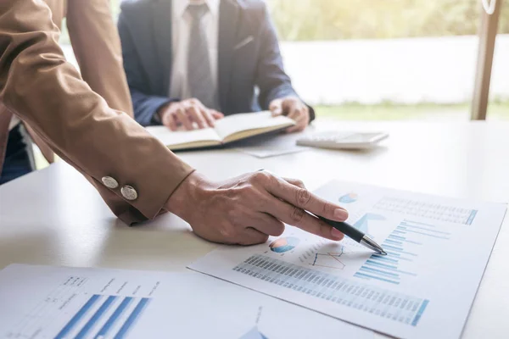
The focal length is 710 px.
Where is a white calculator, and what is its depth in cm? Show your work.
Position in the image: (343, 140)
Edge pixels: (297, 141), (388, 136)
Size in pixels = √((388 - 297)² + (141 - 136)²) = 91 px
True size ≈ 17.1 cm
Depth = focal length · true size / size in pixels = 710 · 17.1 / 91 = 133.4 cm
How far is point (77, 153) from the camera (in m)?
0.995
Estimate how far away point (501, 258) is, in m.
0.918
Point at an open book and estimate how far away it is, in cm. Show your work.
Position in the image: (221, 130)
Edge pixels: (150, 133), (293, 121)
Size in pixels = √((293 - 150)² + (133 - 121)²) = 144 px
True size ≈ 27.8 cm
Depth = focal length · true size / size in pixels = 710 · 27.8 / 144 = 137.1 cm
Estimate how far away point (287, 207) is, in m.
0.953
